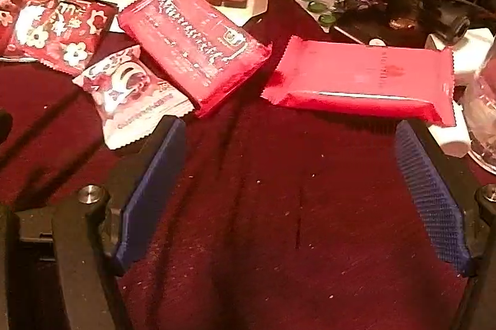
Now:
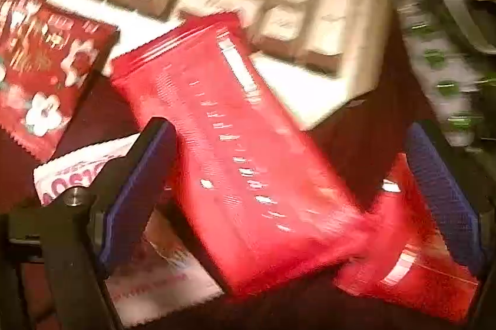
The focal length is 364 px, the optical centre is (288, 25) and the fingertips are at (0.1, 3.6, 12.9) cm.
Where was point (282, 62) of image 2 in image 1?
[213, 2]
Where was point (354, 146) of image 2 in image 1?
[260, 36]
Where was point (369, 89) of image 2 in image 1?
[264, 11]
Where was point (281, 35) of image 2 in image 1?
out of view
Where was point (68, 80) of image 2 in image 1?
[91, 31]
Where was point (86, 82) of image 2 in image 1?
[101, 34]
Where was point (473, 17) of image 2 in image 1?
out of view
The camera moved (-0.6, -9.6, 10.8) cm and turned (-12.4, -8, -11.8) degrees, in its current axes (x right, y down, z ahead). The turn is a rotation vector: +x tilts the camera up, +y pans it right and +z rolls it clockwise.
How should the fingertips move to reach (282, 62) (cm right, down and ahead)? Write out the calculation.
Match in image 1: (213, 2)
Lens distortion: small
Without the rotation = (213, 2) rotated by (12.4, 8, 11.8) degrees = (277, -88)
Parallax in y = -88 − 62 = -150 px
Pixels from centre = -88 − 25 = -113 px
Depth = (focal length × move down − pixels from centre × move ahead) ÷ parallax = (364 × (-9.6) − (-113) × 10.8) ÷ (-150) = (-3494.4 − (-1220.4)) ÷ (-150) = -2274 ÷ (-150) = 15.2 cm
Right of the camera = (x − centre x) × depth ÷ focal length = (282 − 288) × 15.2 ÷ 364 = -0.3 cm
Down from the camera = (y − centre y) × depth ÷ focal length = (62 − 25) × 15.2 ÷ 364 = 1.5 cm
From the fingertips = (right, down, depth) − fingertips = (-0.3, 1.5, 15.2) − (0.1, 3.6, 12.9) = (-0.4, -2.1, 2.3) cm
Is that point where the fingertips would close? no
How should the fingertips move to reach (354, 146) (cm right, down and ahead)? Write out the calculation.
Match in image 1: (260, 36)
Lens distortion: small
Without the rotation = (260, 36) rotated by (12.4, 8, 11.8) degrees = (317, -44)
Parallax in y = -44 − 146 = -190 px
Pixels from centre = -44 − 25 = -69 px
Depth = (focal length × move down − pixels from centre × move ahead) ÷ parallax = (364 × (-9.6) − (-69) × 10.8) ÷ (-190) = (-3494.4 − (-745.2)) ÷ (-190) = -2749.2 ÷ (-190) = 14.5 cm
Right of the camera ≈ 2.7 cm
Down from the camera ≈ 5.1 cm
From the fingertips = (right, down, depth) − fingertips = (2.7, 5.1, 14.5) − (0.1, 3.6, 12.9) = (2.6, 1.5, 1.6) cm
Is that point where the fingertips would close? maybe
